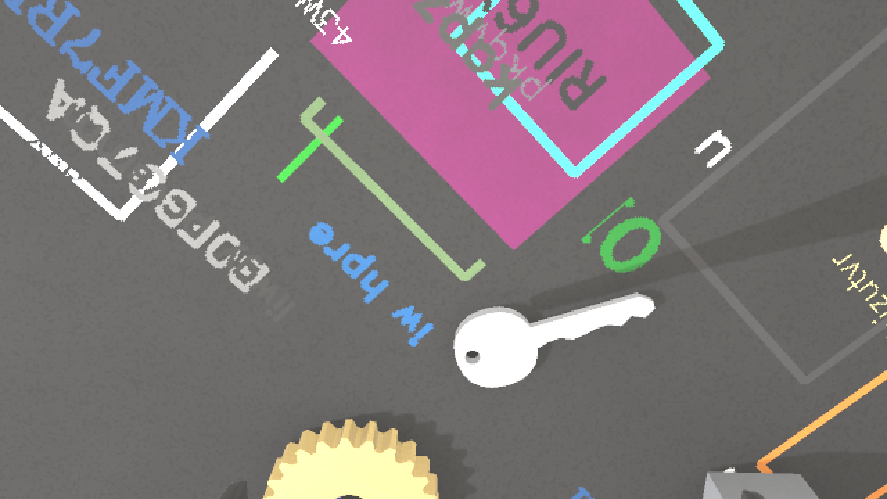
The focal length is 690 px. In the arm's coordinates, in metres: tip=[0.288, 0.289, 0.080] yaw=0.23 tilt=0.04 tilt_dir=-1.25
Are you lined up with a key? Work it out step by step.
Key: pixel (521, 338)
Spot straight below the gripper: (481, 368)
Gap right in the image ≈ 0.010 m
Gap up in the image ≈ 0.009 m
Image right, in the arm's axes = (cos(yaw), sin(yaw)) = (cos(0.23), sin(0.23)) = (0.974, 0.228)
Image up, in the arm's axes = (-sin(yaw), cos(yaw)) = (-0.228, 0.974)
Move = gap right × image right + gap up × image up = 0.010 × (0.974, 0.228) + 0.009 × (-0.228, 0.974) = (0.008, 0.011) m
Goal = tip + move = (0.288, 0.289) + (0.008, 0.011) = (0.296, 0.300) m
Distance to move = √(0.008² + 0.011²) = 0.014 m
Lined up (within 0.02 m)? 0.014 < 0.02, so yes
